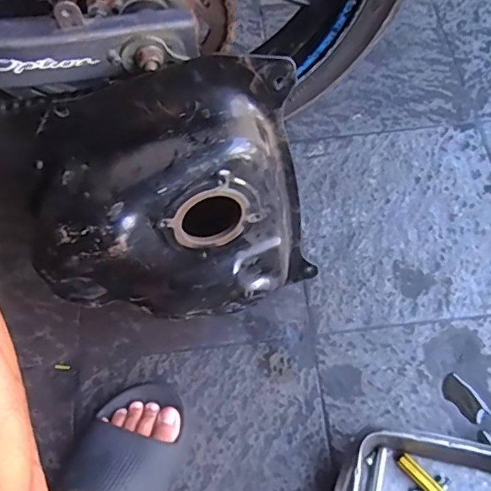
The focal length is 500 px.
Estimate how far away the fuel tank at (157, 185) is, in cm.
51.2
